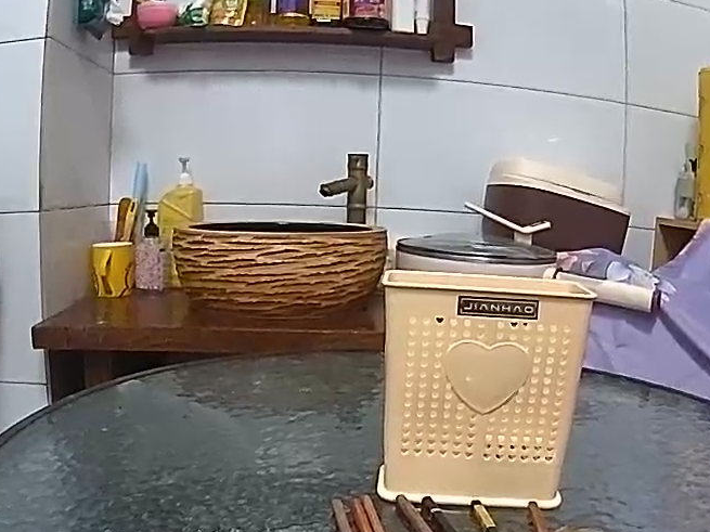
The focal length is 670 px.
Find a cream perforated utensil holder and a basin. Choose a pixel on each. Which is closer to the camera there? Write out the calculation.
Cream perforated utensil holder: pixel (482, 390), depth ≈ 43.4 cm
Basin: pixel (282, 266), depth ≈ 103.1 cm
Comparison: 43.4 < 103.1
Closer: cream perforated utensil holder
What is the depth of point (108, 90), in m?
1.327
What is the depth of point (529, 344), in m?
0.423
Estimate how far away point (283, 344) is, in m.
1.020
